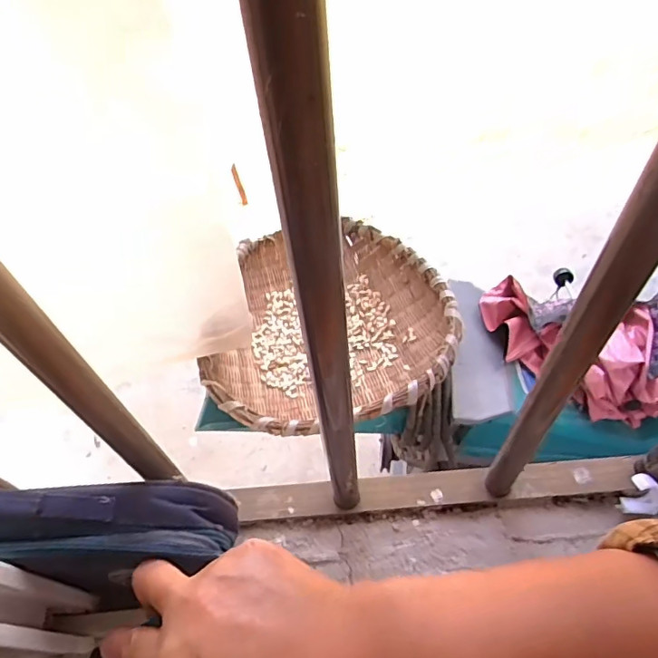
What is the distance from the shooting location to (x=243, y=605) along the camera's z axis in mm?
235

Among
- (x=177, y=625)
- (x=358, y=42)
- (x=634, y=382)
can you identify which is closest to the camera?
(x=177, y=625)

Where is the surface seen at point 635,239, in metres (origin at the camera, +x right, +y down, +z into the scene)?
(0.106, -0.031, 0.178)

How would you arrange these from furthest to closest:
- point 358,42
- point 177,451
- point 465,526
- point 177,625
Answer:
point 358,42 → point 177,451 → point 465,526 → point 177,625

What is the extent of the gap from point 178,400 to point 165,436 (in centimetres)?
10.8

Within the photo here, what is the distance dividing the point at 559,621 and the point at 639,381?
0.660 m

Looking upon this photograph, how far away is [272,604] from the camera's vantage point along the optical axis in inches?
9.29

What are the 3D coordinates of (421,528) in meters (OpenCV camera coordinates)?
(0.068, 0.145, 0.375)

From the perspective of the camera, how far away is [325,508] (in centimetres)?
38.3

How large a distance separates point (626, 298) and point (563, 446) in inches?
28.39

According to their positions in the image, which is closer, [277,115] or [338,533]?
[277,115]

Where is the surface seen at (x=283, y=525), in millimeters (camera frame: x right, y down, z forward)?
(-34, 146, 384)

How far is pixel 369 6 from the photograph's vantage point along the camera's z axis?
1820 mm

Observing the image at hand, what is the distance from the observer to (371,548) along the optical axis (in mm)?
372

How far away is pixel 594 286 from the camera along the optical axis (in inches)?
7.99

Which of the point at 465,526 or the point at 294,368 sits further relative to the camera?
the point at 294,368

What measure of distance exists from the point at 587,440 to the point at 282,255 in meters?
0.610

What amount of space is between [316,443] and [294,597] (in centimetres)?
116.8

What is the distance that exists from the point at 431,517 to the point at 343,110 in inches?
73.96

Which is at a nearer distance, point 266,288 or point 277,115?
point 277,115

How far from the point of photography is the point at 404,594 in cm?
24.2

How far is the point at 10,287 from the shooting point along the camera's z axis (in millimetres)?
182

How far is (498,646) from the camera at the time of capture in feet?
0.724
